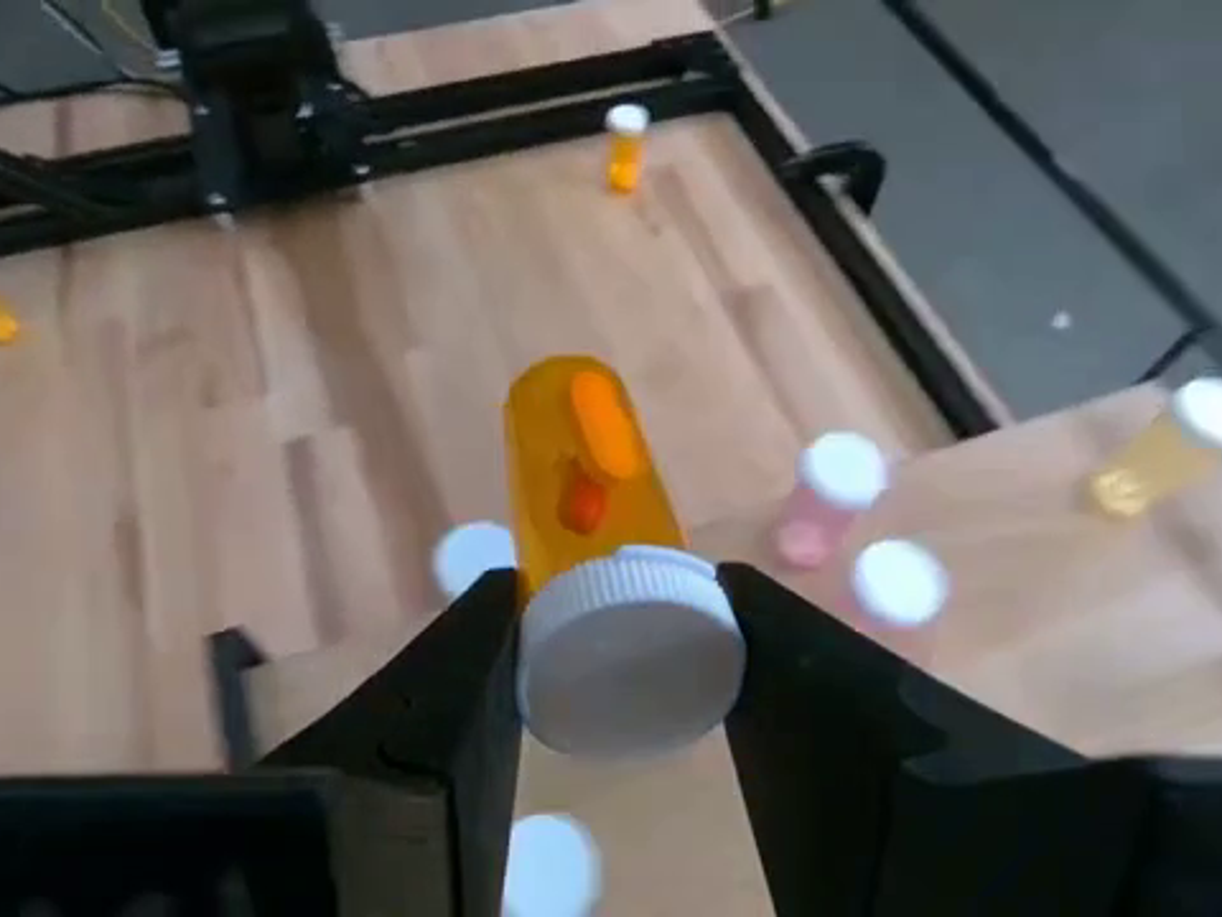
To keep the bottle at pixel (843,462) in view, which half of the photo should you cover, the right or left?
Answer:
left
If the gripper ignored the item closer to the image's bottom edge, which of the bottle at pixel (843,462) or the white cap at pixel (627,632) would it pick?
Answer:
the bottle
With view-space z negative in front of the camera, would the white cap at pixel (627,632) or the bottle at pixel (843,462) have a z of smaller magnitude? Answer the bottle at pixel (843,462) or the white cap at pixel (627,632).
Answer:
the white cap
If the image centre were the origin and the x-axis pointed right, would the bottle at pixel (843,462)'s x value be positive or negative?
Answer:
positive
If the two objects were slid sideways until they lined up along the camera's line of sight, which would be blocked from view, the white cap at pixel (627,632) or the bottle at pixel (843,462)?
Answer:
the bottle
